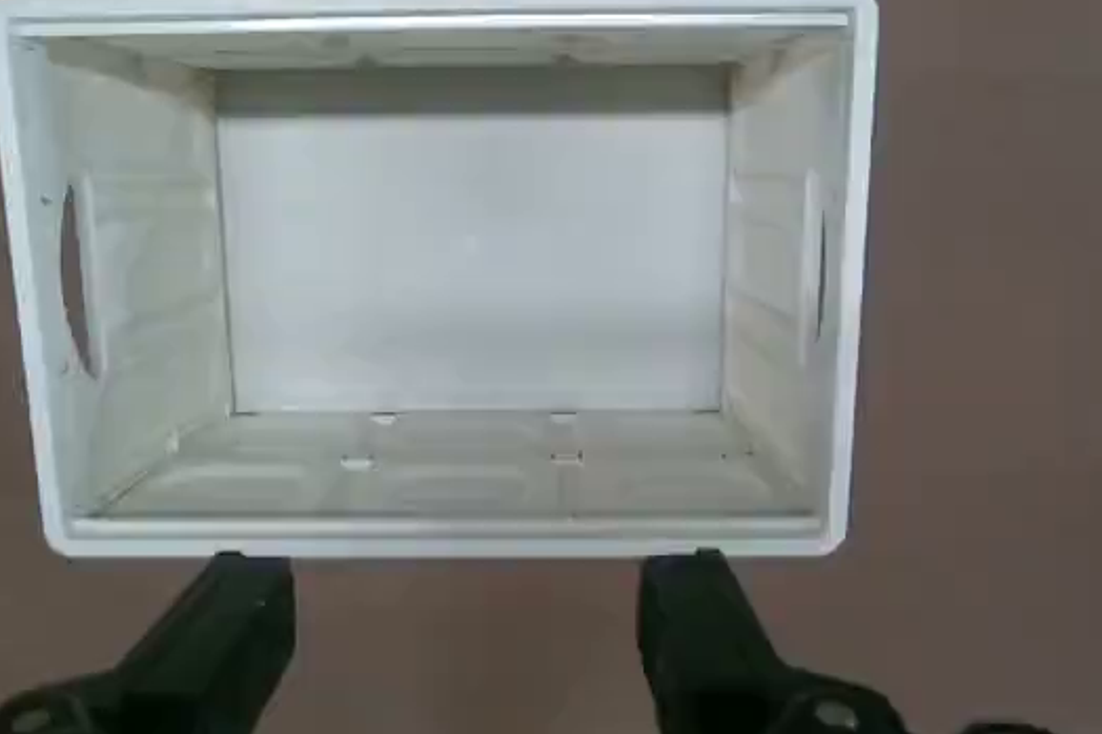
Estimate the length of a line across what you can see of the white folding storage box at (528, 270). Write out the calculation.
True span ≈ 40.8 cm
Endpoints: (15, 274), (860, 269)
Apparent span = sqrt((860 - 15)^2 + (274 - 269)^2) = 845 px
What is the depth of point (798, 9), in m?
0.372
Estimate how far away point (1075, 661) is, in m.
0.654
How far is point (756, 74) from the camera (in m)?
0.517
